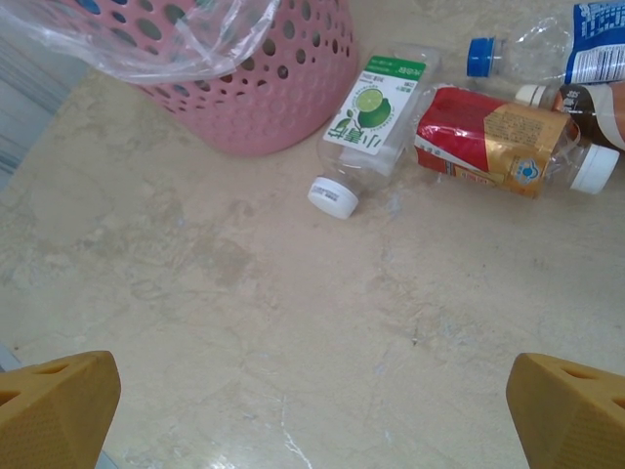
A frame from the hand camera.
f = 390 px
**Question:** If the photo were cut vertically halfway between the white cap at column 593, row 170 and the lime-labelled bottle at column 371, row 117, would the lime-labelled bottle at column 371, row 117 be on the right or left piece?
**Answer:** left

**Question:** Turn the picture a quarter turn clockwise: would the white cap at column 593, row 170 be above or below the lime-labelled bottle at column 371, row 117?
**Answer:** below

